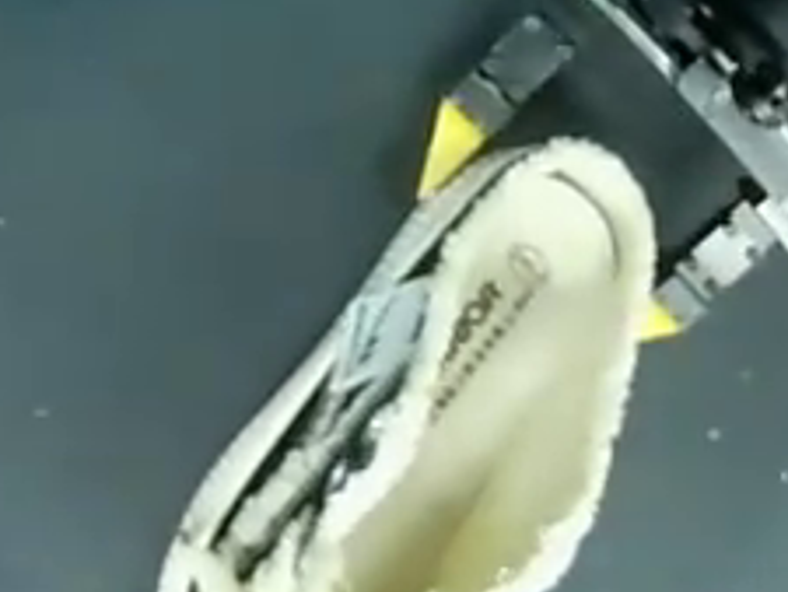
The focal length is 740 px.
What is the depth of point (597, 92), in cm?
23.7
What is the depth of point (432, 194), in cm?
25.4
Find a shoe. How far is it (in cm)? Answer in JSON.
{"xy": [516, 257], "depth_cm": 25.9}
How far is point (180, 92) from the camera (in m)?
0.25
